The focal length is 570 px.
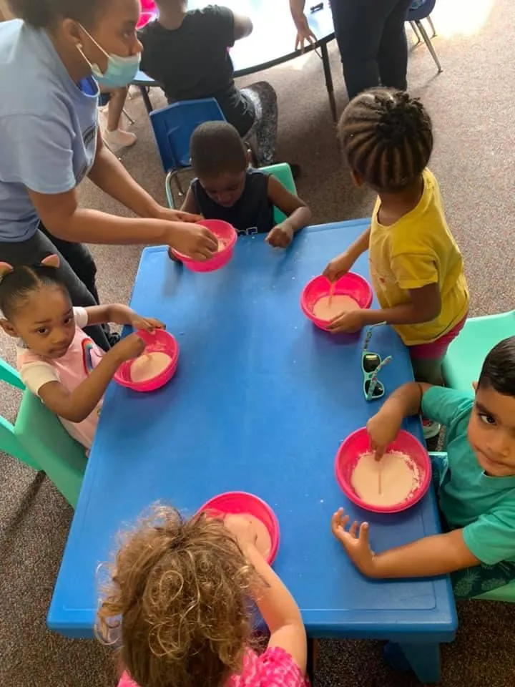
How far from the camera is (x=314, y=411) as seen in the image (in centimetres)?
116

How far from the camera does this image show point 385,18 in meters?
2.18

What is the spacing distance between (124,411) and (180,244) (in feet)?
1.35

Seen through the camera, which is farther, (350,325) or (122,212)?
(122,212)

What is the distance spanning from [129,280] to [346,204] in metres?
1.03

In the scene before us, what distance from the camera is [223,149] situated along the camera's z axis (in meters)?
1.61

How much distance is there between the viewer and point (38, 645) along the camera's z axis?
157cm

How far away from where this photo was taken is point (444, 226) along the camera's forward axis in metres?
1.19

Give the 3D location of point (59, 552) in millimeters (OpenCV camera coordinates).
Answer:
(-603, 633, 1736)

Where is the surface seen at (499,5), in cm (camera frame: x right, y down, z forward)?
(139, -194, 328)

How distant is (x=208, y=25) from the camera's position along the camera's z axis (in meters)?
2.12

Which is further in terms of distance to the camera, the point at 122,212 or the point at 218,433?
the point at 122,212

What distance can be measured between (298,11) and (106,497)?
210cm

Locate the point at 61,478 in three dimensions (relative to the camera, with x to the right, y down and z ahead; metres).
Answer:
(-0.47, 0.32, 1.38)

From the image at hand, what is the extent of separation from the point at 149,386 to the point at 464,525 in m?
0.70

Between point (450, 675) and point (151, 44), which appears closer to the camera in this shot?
point (450, 675)

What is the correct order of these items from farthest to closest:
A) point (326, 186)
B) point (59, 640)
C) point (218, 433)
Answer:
point (326, 186), point (59, 640), point (218, 433)

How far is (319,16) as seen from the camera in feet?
8.55

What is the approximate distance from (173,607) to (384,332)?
31.2 inches

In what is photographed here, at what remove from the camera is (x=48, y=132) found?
3.86 ft

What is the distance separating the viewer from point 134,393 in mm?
1290

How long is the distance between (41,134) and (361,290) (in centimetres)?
77

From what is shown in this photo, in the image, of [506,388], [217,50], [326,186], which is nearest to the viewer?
[506,388]
